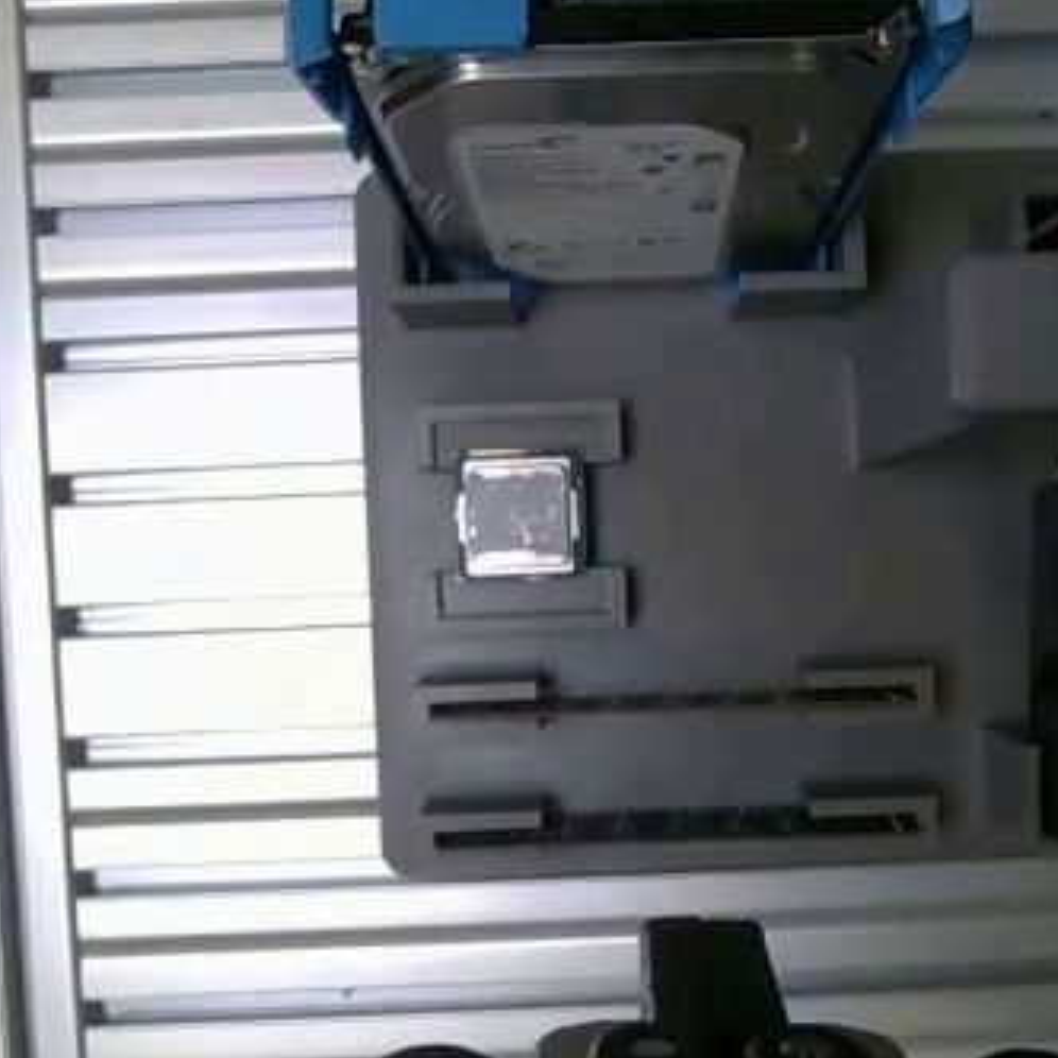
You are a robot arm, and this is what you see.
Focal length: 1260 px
When the ram at [677, 693] is moved to the small square silver processor at [521, 514], is the motion up or down in the image? up
Tell me whether the grey holder at [709, 521] has to head closer to the camera or farther from the camera to reach the blue bracket at [313, 11]. closer
To place the small square silver processor at [521, 514] at the blue bracket at [313, 11], which direction across the image would it travel, left or right? left
If the robot picked up the ram at [677, 693] and carried it over to the grey holder at [709, 521], would it move up or down in the image? up
